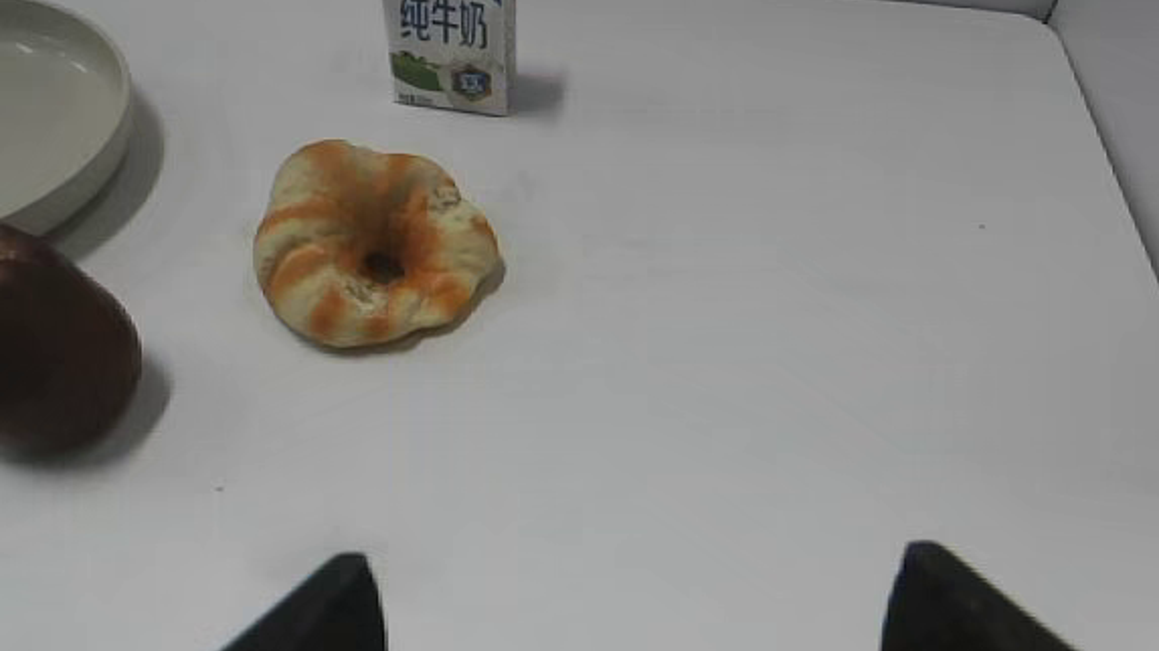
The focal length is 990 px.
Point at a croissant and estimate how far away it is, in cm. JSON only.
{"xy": [375, 241], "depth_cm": 41.9}
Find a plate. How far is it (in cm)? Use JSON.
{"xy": [57, 104], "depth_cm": 47.7}
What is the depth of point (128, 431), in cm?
38.2
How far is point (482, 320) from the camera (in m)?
0.423
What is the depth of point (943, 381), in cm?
40.3
